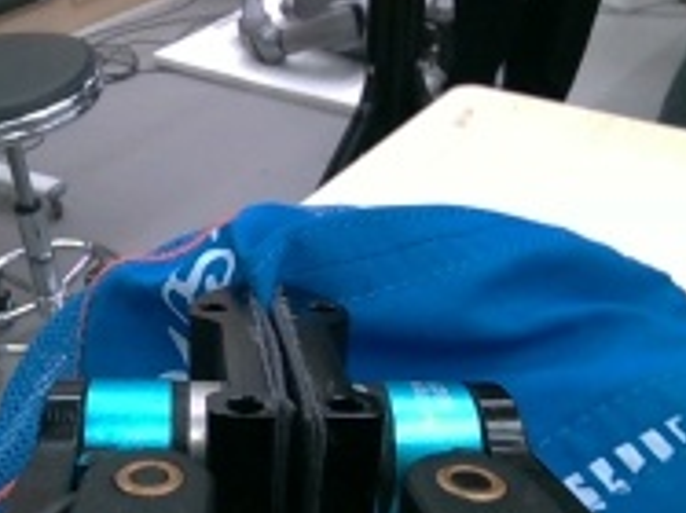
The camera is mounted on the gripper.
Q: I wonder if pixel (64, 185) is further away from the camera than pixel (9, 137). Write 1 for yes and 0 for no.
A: 1
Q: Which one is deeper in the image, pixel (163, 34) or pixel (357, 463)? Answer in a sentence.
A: Of pixel (357, 463) and pixel (163, 34), the one sitting further away is pixel (163, 34).
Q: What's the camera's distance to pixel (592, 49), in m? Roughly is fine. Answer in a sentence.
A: Looking through the camera, pixel (592, 49) is about 2.6 m away.
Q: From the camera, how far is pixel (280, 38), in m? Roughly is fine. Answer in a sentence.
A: From the viewpoint of this photo, pixel (280, 38) is 2.5 m away.
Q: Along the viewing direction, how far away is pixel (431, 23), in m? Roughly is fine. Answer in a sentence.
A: The distance from the camera to pixel (431, 23) comes out to 2.3 m.
